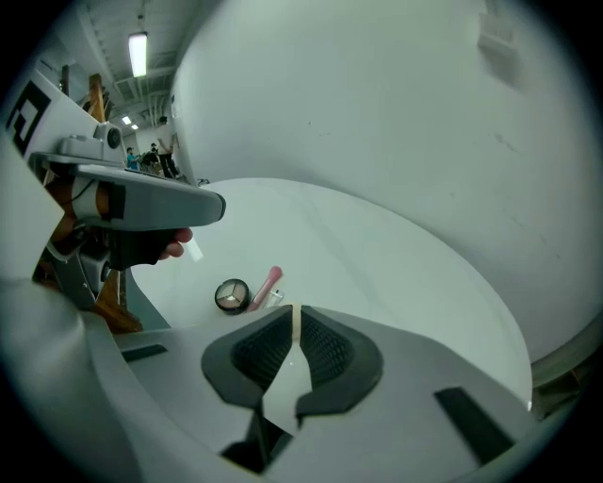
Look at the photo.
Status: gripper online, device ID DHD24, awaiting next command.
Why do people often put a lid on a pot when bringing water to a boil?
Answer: A lid traps heat and steam, so the water boils faster.
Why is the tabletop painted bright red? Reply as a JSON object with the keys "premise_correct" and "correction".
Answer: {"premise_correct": false, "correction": "The tabletop is white, not bright red."}
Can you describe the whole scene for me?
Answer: A wide fisheye camera looks over a gripper toward a white table with a few small items on it, next to a plain pale wall. Another device, with a hand partly visible beneath it, is at the left. Farther back, people stand in a room with ceiling lights.
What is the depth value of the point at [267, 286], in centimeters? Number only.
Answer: 21.0
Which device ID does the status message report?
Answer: The status message reports the device ID DHD24.
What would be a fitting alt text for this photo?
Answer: A fisheye view past a gripper shows a few small items on a white table beside a pale wall.
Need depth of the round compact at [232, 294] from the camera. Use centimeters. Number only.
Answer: 18.0
